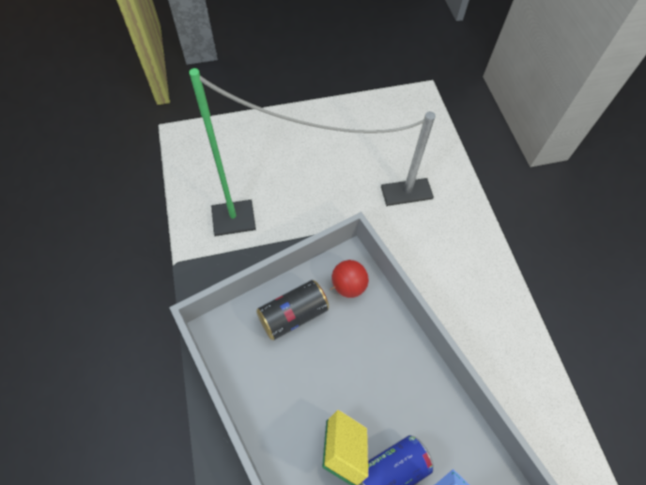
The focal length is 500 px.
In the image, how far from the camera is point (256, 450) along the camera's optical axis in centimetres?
83.7

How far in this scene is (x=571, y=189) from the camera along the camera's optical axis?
1831mm

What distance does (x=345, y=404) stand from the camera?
0.875 meters

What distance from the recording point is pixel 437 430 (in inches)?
33.79

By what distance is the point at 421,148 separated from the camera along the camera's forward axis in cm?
93.6

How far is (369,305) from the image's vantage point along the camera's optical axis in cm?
96.2

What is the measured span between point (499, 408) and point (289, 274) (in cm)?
44.5

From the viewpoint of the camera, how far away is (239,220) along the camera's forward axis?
1030 mm

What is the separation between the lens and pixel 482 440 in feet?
2.798

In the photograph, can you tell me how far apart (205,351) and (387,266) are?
374 millimetres

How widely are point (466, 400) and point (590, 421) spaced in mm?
809

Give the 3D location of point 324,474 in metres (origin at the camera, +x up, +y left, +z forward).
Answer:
(-0.382, -0.002, 0.823)

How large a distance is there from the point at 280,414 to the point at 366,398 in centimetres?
15.4

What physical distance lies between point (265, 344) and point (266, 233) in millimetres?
236

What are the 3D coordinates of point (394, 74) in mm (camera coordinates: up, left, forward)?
(700, -300, 2082)

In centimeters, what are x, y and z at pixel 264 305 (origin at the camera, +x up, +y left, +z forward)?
(-11.4, 10.6, 89.8)

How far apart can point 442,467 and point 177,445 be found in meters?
0.853

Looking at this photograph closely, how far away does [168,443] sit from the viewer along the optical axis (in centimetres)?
140.0
